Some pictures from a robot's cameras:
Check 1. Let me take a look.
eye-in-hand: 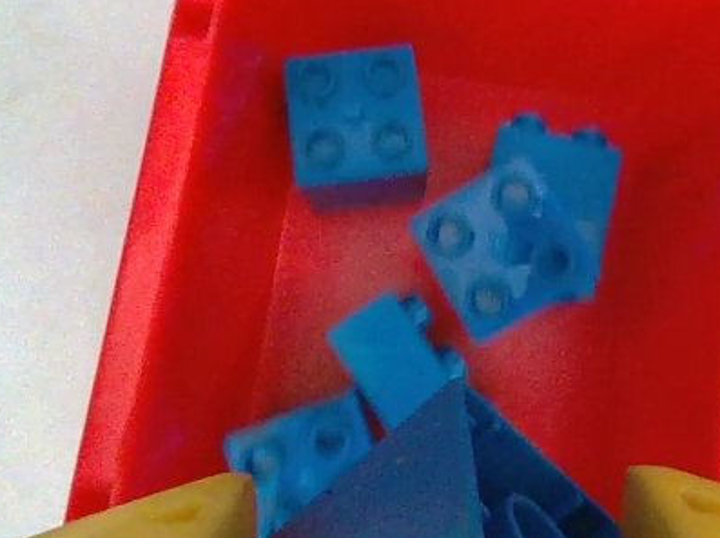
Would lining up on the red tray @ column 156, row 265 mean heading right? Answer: No.
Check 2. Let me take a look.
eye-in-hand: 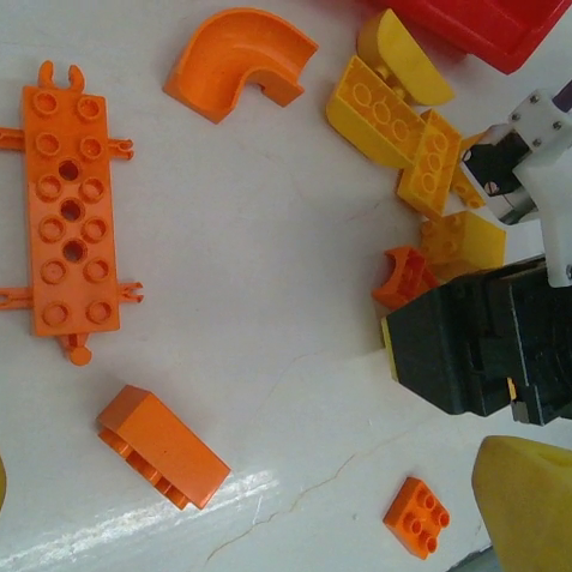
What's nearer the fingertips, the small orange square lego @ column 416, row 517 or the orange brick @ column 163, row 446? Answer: The orange brick is nearer.
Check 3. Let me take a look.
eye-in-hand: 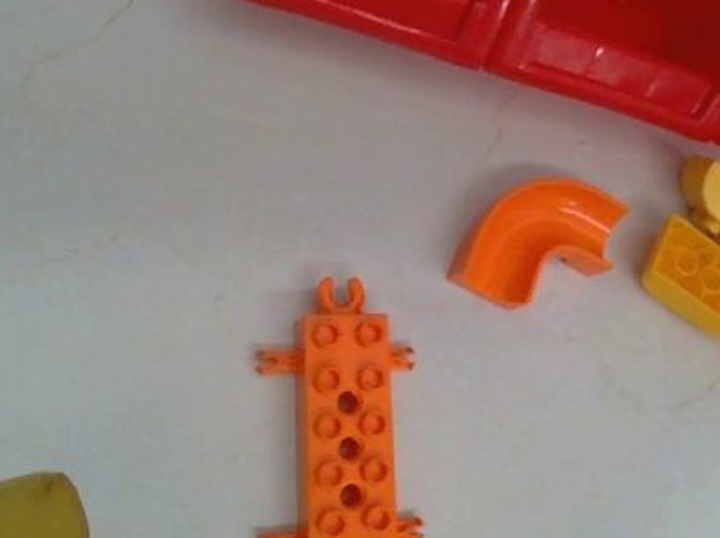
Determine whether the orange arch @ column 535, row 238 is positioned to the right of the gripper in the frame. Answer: Yes.
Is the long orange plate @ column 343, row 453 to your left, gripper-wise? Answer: Yes.
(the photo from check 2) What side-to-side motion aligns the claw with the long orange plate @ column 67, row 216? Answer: Roughly 6.6 cm to the left.
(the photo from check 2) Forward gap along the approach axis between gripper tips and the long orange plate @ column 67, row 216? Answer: Roughly 11.0 cm ahead of the tips.
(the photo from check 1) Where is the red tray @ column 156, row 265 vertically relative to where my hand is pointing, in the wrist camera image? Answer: Roughly 1.4 cm up.
